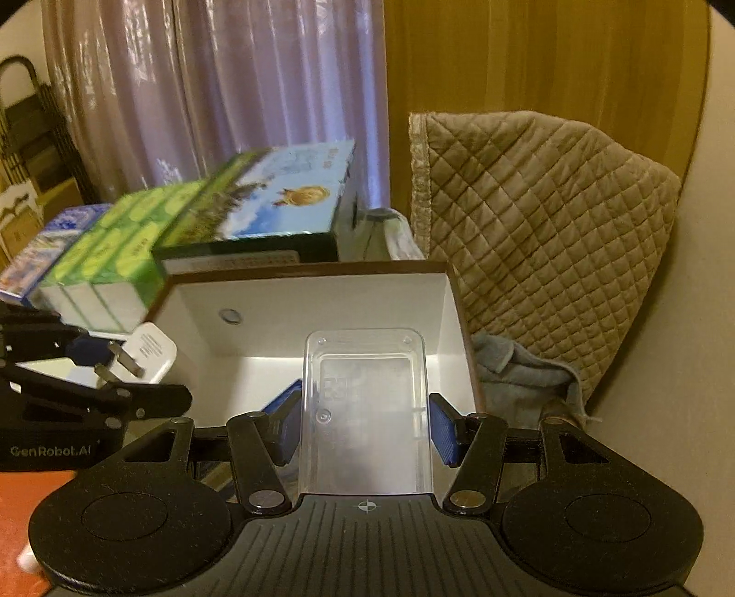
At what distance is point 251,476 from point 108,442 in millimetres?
82

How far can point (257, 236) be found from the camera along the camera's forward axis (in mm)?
291

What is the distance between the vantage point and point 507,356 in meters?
0.498

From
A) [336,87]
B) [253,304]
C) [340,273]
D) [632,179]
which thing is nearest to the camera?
[340,273]

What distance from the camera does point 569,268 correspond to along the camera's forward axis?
441 mm

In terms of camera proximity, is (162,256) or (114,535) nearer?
(114,535)

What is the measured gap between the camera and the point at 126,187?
4.659 ft

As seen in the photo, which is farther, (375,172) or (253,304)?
(375,172)

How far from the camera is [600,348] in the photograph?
0.503 metres

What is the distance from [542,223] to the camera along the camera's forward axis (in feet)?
1.351

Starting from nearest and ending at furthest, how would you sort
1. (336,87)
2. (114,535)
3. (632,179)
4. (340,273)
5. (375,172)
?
(114,535) < (340,273) < (632,179) < (336,87) < (375,172)

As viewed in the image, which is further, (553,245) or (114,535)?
(553,245)

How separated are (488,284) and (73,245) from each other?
66.7 centimetres

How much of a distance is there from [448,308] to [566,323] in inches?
13.68

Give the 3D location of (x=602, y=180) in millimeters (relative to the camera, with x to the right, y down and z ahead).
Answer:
(315, -183, 350)

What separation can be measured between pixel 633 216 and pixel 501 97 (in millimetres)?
245

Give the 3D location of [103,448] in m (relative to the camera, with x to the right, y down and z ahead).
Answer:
(-0.099, 0.049, 0.095)

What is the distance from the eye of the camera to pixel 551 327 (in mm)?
506

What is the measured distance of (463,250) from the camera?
453 millimetres

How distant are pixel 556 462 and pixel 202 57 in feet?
5.053

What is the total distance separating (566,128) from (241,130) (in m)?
1.257

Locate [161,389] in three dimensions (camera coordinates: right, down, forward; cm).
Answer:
(-10.2, 3.6, 14.9)

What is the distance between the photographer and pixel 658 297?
45.6cm
